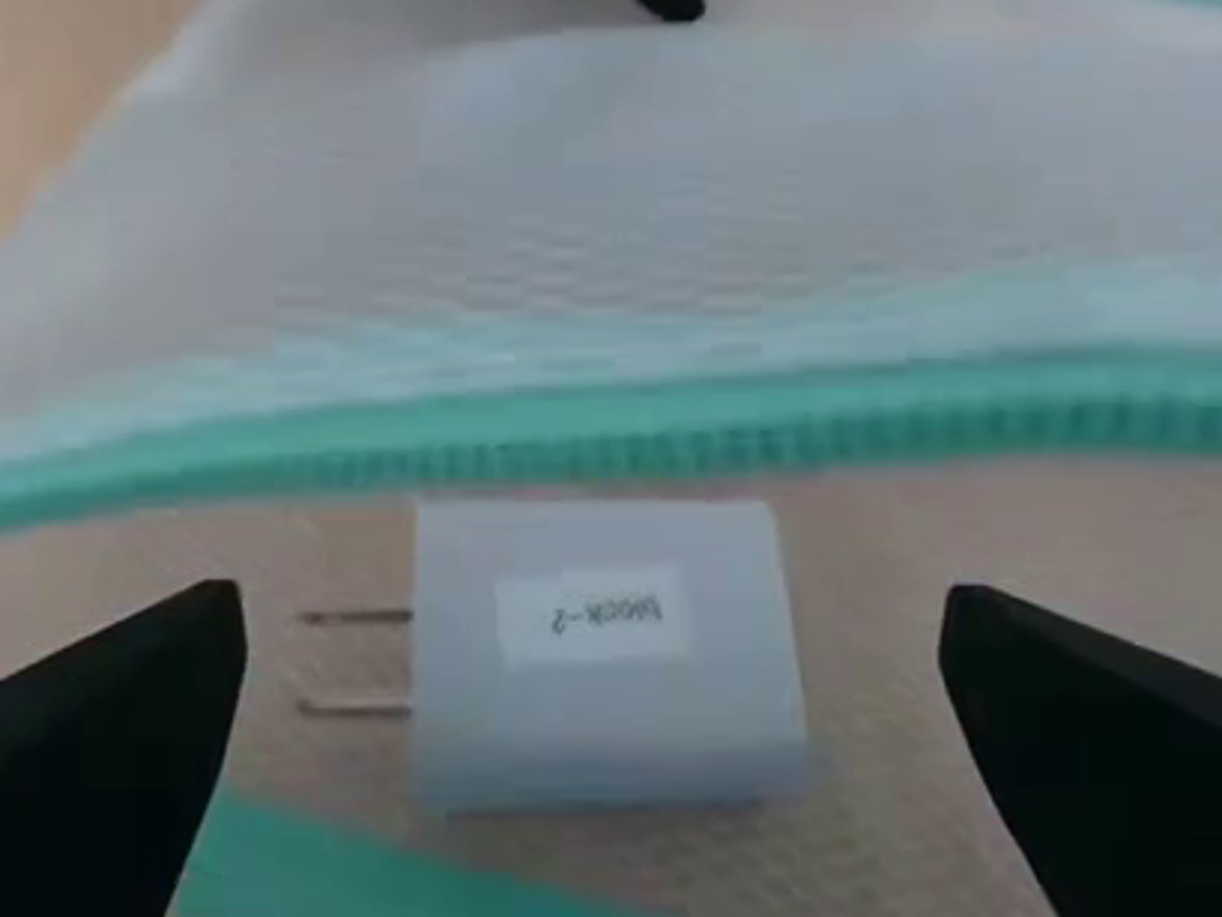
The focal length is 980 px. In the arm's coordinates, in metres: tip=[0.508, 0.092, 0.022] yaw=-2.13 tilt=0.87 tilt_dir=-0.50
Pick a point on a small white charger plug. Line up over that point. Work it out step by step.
Small white charger plug: at (599, 655)
Spot straight below the gripper: (600, 698)
Gap right in the picture ≈ 0.000 m
Gap up in the picture ≈ 0.006 m
Picture right, in the arm's axes = (cos(yaw), sin(yaw)) = (cos(-2.13), sin(-2.13)) = (-0.531, -0.848)
Picture up, in the arm's axes = (-sin(yaw), cos(yaw)) = (0.848, -0.531)
Move = gap right · picture right + gap up · picture up = 0.000 · (-0.531, -0.848) + 0.006 · (0.848, -0.531) = (0.005, -0.003) m
New position = tip + move = (0.508, 0.092) + (0.005, -0.003) = (0.513, 0.089) m
Length of the move = √(0.005² + (-0.003)²) = 0.006 m
Already lined up (within 0.02 m)? 0.006 < 0.02, so yes
